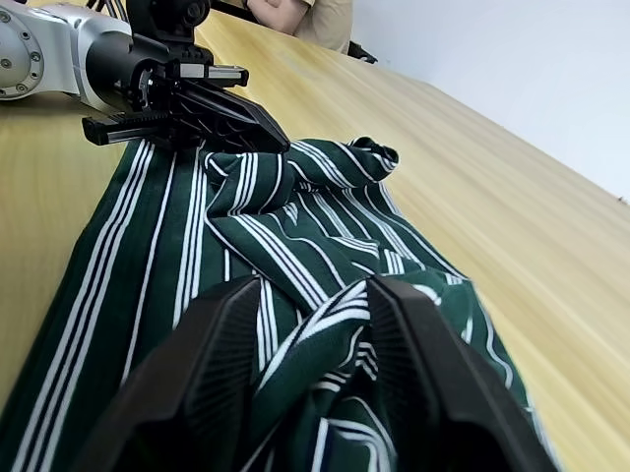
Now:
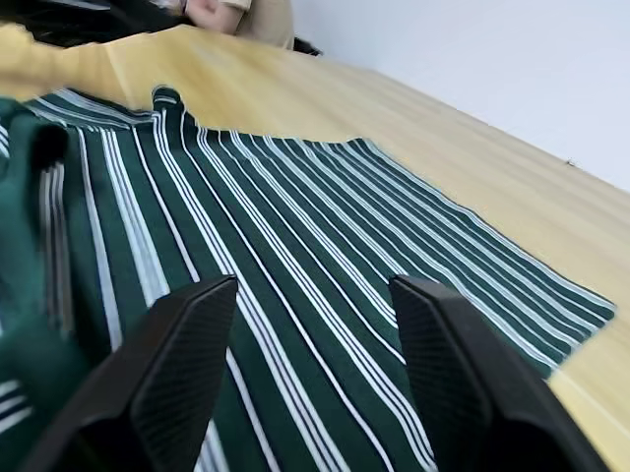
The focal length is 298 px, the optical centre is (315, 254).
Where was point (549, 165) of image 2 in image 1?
[609, 204]
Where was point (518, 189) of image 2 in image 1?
[592, 231]
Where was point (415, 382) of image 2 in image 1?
on the gripper
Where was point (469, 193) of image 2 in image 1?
[557, 234]
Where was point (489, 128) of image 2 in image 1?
[548, 157]
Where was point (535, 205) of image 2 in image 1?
[611, 250]
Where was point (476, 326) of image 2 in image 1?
on the gripper
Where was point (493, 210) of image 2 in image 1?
[582, 255]
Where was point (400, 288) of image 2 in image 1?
on the gripper
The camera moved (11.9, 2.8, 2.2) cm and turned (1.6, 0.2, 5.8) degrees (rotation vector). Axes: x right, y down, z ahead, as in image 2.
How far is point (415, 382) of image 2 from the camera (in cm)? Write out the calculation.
Match in image 1: it moves with the camera, so can't triangulate
Depth by eye ≈ 8.0 cm
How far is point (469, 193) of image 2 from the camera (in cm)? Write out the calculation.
Match in image 1: (557, 234)
Lens distortion: small
Without the rotation = (557, 234) rotated by (-1.6, -0.2, -5.8) degrees = (552, 218)
Parallax in x = 552 - 469 = 83 px
Pixels from centre = 552 - 315 = 237 px
Depth = (focal length * move right - pixels from centre * move ahead) / parallax = (298 * 11.9 - 237 * 2.2) / 83 = (3546.2 - 521.4) / 83 = 3024.8 / 83 = 36.4 cm
